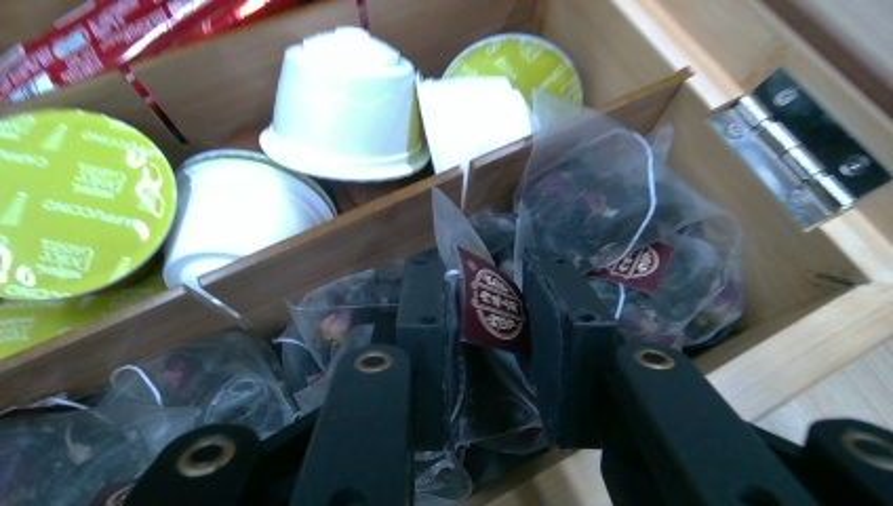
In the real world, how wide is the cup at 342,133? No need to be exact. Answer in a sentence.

The cup at 342,133 is roughly 40 millimeters across.

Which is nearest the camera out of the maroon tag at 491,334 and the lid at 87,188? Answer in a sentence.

The maroon tag at 491,334 and the lid at 87,188 differ in depth, and the closer of them is the maroon tag.

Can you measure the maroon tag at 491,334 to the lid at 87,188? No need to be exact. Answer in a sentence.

The Euclidean distance from the maroon tag at 491,334 to the lid at 87,188 measures 110 millimeters.

